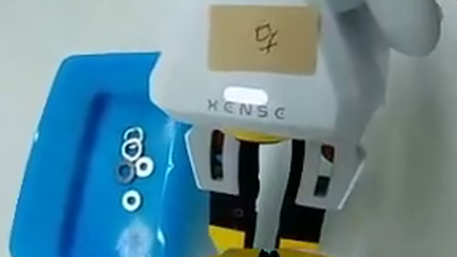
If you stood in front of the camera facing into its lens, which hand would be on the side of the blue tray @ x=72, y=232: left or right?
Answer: right
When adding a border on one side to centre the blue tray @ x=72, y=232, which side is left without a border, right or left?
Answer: right
